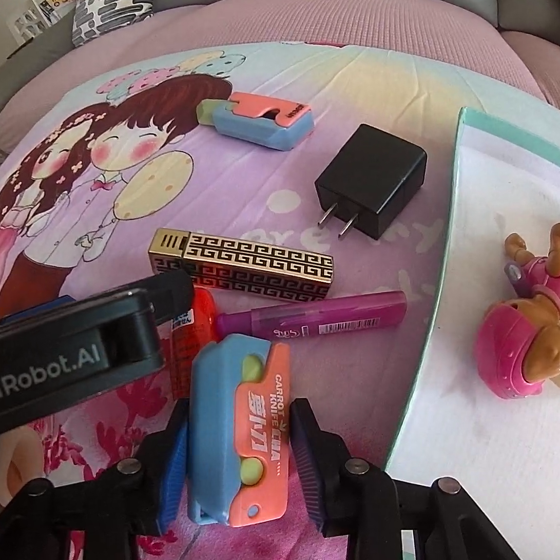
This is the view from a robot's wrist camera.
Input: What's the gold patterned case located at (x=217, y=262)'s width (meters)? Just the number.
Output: 0.024
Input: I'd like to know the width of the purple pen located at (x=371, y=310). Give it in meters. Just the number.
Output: 0.014
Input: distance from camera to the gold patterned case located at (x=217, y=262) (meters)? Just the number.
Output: 0.132
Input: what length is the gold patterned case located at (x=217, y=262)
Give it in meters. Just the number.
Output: 0.081
